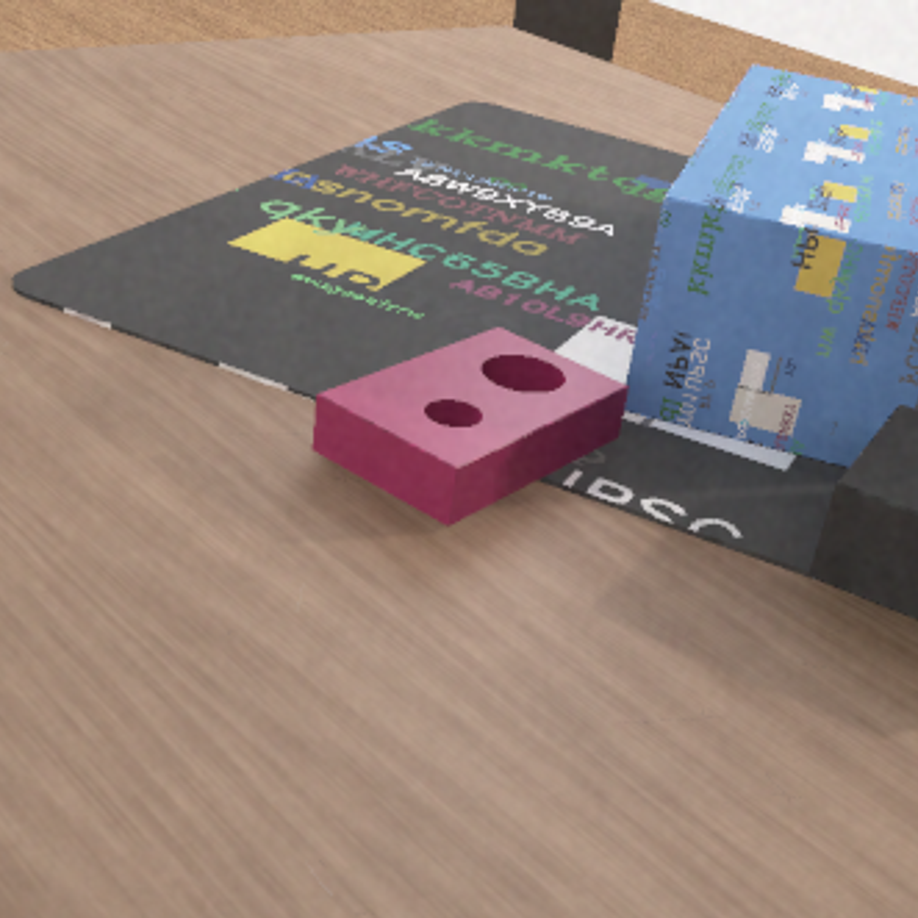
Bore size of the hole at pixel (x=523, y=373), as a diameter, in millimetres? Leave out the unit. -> 28
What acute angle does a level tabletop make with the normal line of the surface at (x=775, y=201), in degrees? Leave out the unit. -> 90
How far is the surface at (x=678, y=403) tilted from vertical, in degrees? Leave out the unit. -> 0
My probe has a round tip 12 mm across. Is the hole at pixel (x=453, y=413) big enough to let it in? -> yes
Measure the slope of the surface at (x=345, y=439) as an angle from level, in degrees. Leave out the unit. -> 90
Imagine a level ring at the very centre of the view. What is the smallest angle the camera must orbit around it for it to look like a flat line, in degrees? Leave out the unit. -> 29
